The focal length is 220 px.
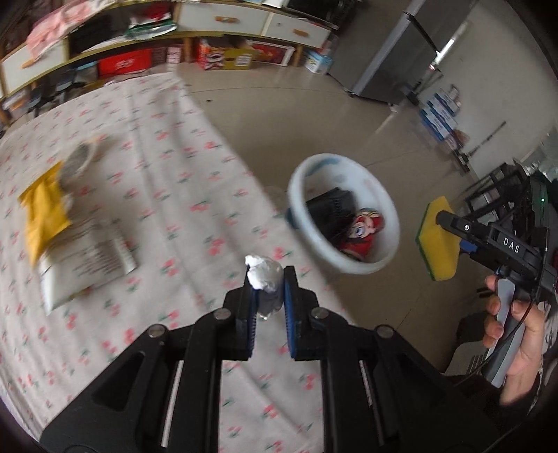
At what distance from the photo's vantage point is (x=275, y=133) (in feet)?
2.594

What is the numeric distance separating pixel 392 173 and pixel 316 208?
0.916 metres

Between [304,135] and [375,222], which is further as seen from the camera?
[304,135]

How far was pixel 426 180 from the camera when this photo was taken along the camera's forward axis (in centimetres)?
115.2

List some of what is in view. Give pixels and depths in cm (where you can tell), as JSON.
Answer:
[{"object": "white wad", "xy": [259, 275], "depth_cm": 10.4}, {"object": "yellow sponge", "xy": [438, 240], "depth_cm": 16.1}, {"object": "worktop", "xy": [146, 195], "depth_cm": 18.4}, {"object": "small clear bottle", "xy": [270, 296]}]

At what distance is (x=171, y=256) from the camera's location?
0.168m

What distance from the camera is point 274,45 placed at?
39.94 inches

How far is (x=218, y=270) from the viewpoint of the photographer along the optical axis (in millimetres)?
178

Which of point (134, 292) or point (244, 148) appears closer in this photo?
point (134, 292)

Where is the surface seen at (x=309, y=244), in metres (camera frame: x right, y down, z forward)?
(0.046, 0.029, 0.246)

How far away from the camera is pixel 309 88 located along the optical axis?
1.121 m

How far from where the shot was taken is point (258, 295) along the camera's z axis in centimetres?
10.4

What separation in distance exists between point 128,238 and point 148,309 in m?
0.066

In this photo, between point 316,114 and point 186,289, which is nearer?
point 186,289

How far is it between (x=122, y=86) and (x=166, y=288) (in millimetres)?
322

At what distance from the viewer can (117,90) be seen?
0.229 meters

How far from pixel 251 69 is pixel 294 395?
1356mm

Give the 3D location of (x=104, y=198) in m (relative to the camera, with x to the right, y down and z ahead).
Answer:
(-0.165, -0.021, 0.167)
